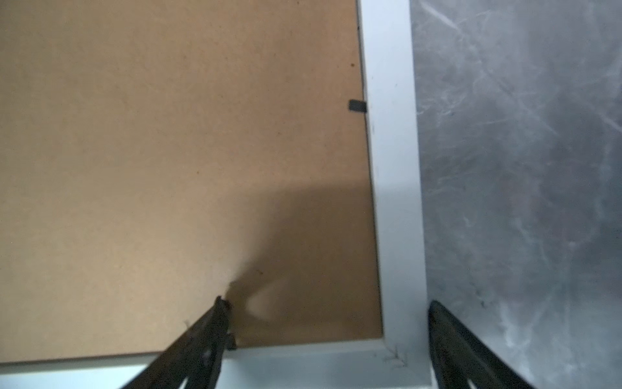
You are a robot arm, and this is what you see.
Q1. Measure how far the spot at pixel (539, 180) and the grey marbled table at (522, 168) are from each other. Use centimetres. Digits only.
A1. 1.0

Q2. Is the brown backing board at (168, 151) in excess of 5 centimetres from the lens? (yes/no)
A2. Yes

Q3. Depth to the grey marbled table at (522, 168), please. Use centimetres. Digits only.
A3. 10.2

Q4. Camera distance of the spot at pixel (314, 212) (centimetres)? Digits only.
A4. 9.8

Q5. Looking at this photo, what's the depth of the spot at pixel (354, 283) (centimetres)? Digits only.
A5. 9.7

Q6. At what distance from the camera does the spot at pixel (539, 180) appear (centimetres)? Digits only.
A6. 10.2

Q7. What distance is the spot at pixel (302, 225) from the camera at (centimetres)? Digits only.
A7. 9.8

